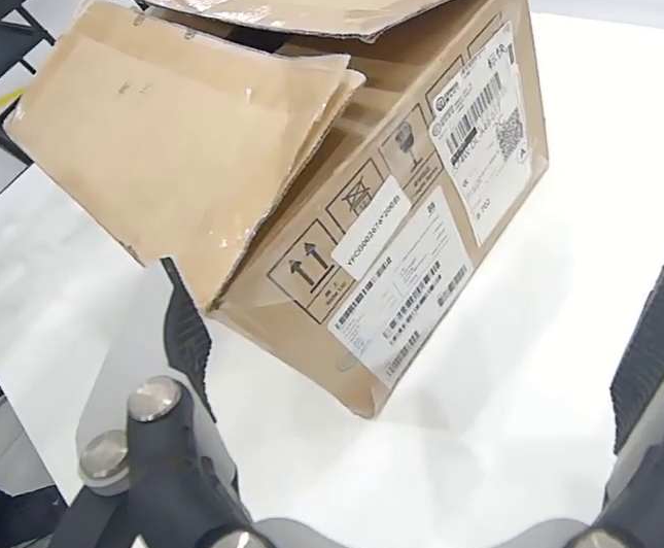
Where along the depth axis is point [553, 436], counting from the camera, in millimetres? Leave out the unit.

274

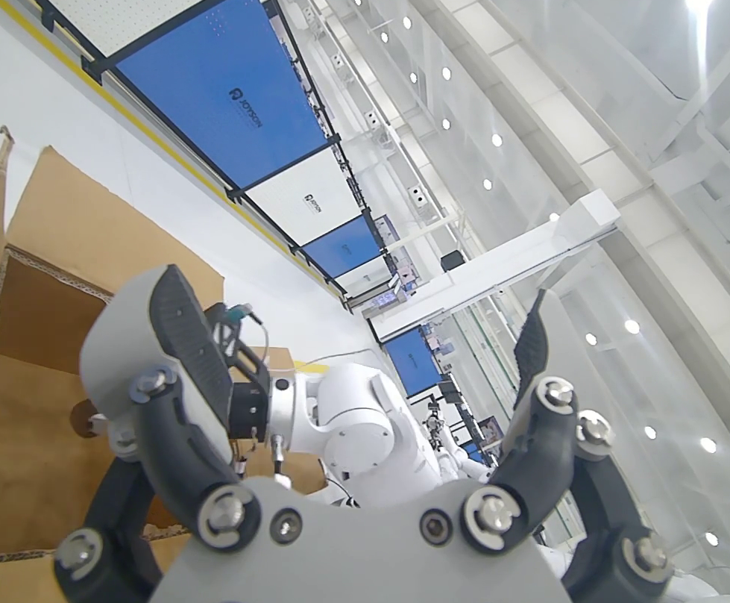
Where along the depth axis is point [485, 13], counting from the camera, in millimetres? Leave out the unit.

5687

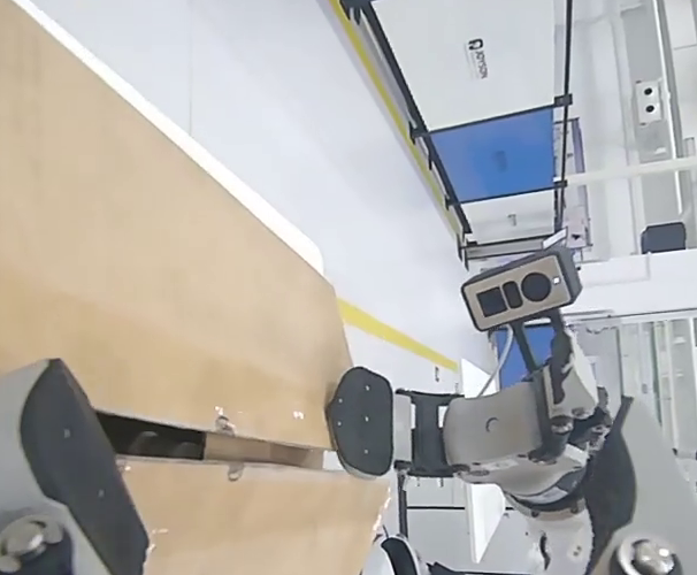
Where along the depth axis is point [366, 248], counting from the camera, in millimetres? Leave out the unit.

3040

